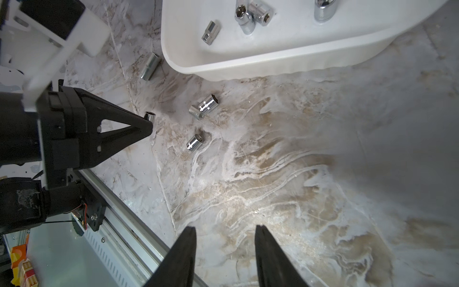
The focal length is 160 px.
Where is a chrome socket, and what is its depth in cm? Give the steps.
Location: (195, 142)
Opposite edges: (188, 149), (200, 136)
Span in pixels = sqrt((200 - 188)^2 + (149 - 136)^2) = 18 px
Physical span ≈ 2.5 cm
Distance = focal length * physical span / span in pixels = 160 * 2.5 / 18 = 22.2 cm
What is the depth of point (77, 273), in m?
0.401
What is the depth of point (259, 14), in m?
0.190
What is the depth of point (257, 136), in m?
0.204
